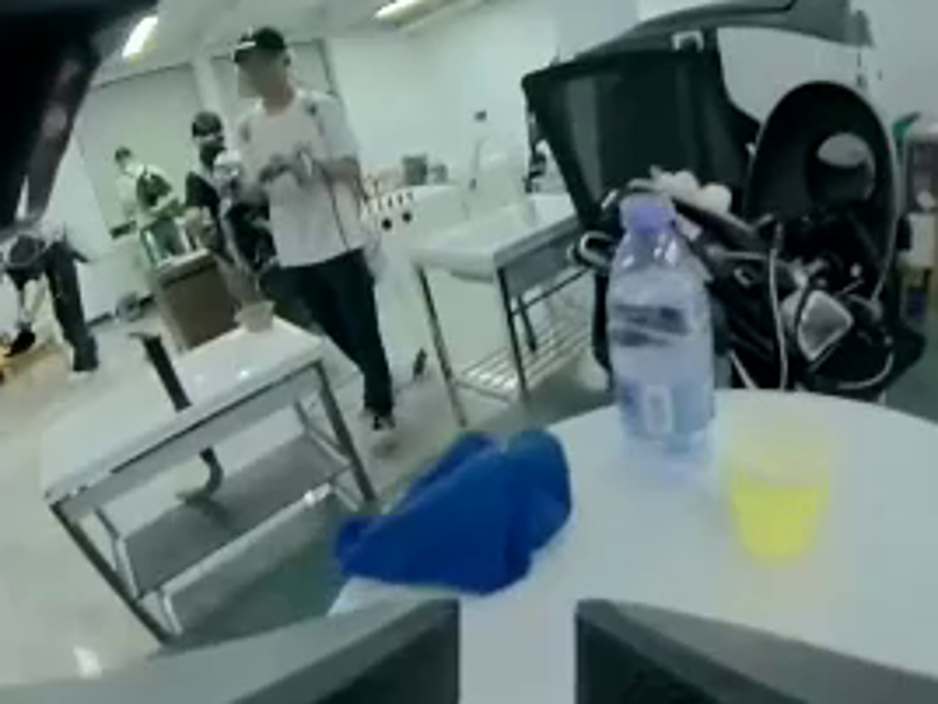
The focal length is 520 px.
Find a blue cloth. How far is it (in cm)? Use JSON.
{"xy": [467, 513], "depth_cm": 30.5}
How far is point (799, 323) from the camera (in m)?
0.684
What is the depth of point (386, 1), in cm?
481.2
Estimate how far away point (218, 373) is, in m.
1.127
